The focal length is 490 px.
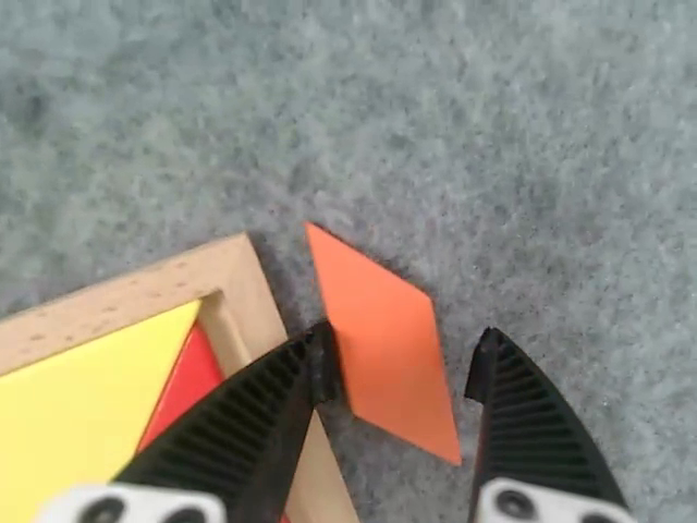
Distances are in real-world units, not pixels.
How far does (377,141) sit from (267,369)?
5.9cm

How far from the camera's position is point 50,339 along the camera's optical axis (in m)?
0.102

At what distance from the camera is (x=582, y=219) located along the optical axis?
0.446 ft

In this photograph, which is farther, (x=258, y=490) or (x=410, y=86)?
(x=410, y=86)

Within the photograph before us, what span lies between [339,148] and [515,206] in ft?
0.163

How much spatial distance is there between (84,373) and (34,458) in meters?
0.022

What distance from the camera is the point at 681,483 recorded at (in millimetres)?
165

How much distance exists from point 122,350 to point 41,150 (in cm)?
4.5

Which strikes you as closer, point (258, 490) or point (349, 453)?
point (258, 490)

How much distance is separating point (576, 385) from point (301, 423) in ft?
0.284

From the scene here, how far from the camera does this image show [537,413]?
95mm

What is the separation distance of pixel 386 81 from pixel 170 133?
5.0cm

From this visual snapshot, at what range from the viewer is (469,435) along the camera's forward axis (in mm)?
140

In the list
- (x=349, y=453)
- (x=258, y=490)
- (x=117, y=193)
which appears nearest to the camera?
(x=258, y=490)

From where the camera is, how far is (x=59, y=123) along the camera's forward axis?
102 mm

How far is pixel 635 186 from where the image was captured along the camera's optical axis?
13.8 centimetres

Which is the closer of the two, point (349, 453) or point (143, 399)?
point (143, 399)

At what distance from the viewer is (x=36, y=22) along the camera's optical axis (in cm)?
9.7

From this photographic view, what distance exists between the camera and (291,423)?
0.329ft

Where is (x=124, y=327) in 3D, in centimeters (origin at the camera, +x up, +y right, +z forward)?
(-1.4, -5.0, 10.5)

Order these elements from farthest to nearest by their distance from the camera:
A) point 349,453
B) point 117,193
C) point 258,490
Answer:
point 349,453
point 117,193
point 258,490

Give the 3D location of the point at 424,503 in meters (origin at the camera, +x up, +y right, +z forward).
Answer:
(-0.069, 0.018, 0.141)

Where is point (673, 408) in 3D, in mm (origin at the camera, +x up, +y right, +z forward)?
(-47, 100, 157)
